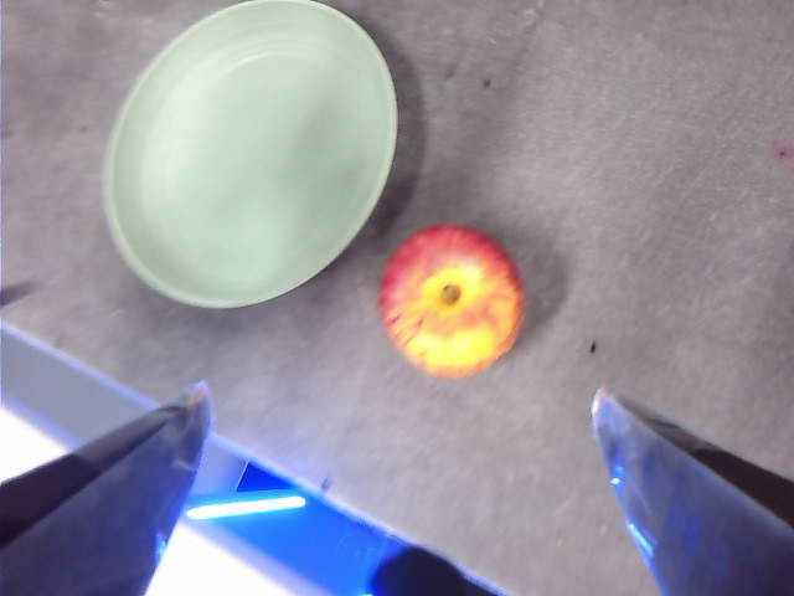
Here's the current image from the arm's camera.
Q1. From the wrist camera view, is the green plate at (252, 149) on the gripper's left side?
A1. Yep.

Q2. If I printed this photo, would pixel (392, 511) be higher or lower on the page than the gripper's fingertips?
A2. Lower.

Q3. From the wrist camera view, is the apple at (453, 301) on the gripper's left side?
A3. Nope.

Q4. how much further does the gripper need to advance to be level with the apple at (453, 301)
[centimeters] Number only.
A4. 11.9

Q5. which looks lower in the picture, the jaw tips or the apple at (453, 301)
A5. The jaw tips.

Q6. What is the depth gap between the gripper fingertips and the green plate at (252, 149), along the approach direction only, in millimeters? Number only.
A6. 268

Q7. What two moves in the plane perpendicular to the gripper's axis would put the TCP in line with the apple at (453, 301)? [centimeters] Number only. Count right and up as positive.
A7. (2.1, -2.1)

